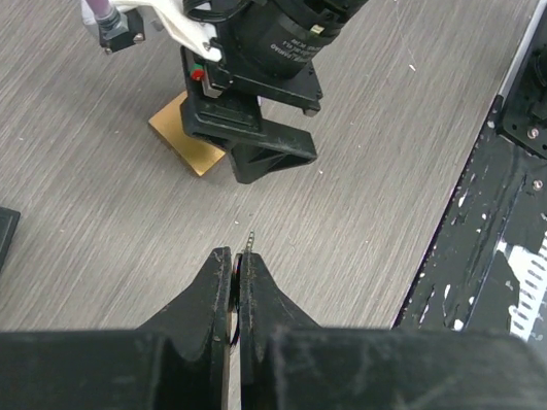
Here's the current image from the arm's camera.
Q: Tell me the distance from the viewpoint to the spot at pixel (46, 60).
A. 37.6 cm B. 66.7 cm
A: A
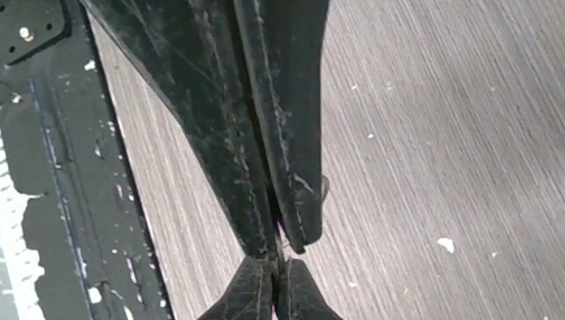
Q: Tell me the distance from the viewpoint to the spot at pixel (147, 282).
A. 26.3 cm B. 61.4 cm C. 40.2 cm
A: C
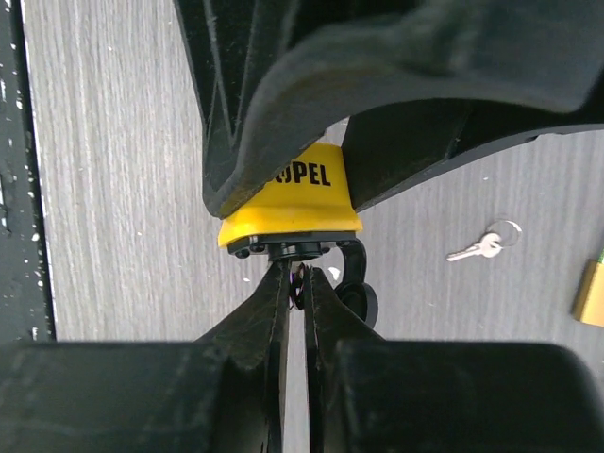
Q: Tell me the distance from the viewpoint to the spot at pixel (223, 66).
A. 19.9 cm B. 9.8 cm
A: B
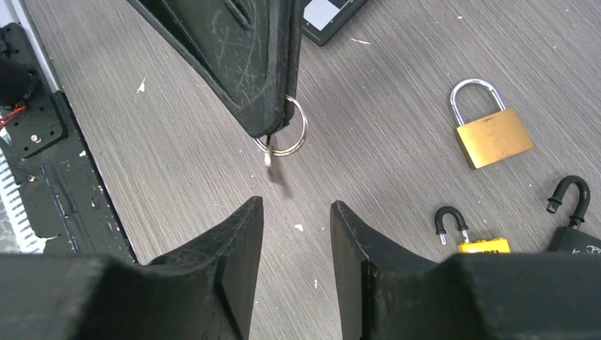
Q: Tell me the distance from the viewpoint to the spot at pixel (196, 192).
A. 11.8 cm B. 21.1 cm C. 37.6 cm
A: C
